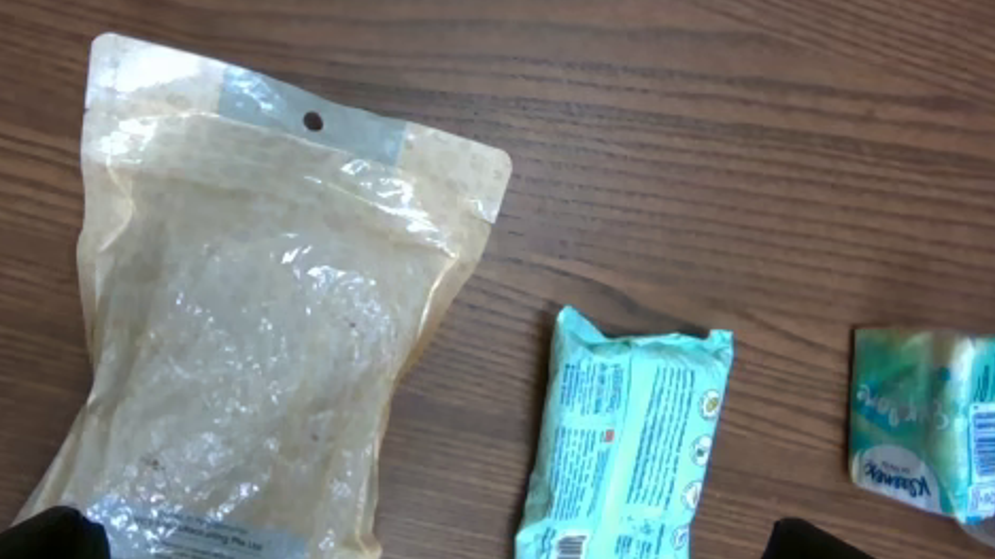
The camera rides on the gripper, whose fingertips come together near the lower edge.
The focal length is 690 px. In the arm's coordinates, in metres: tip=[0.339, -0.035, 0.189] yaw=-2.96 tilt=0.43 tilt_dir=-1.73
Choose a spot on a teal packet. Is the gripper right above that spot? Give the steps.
Teal packet: pixel (638, 385)
Spot straight below the gripper: (355, 373)
Offset right in the image ~ 0.113 m
Offset up in the image ~ -0.008 m
Image right, in the arm's axes = (cos(yaw), sin(yaw)) = (cos(-2.96), sin(-2.96)) = (-0.984, -0.181)
Image up, in the arm's axes = (-sin(yaw), cos(yaw)) = (0.181, -0.984)
Move = offset right * image right + offset up * image up = 0.113 * (-0.984, -0.181) + (-0.008) * (0.181, -0.984) = (-0.113, -0.013) m
Goal = tip + move = (0.339, -0.035) + (-0.113, -0.013) = (0.226, -0.048) m
Distance to move = sqrt((-0.113)**2 + (-0.013)**2) = 0.114 m
Lined up (within 0.02 m)? 0.114 >= 0.02, so no
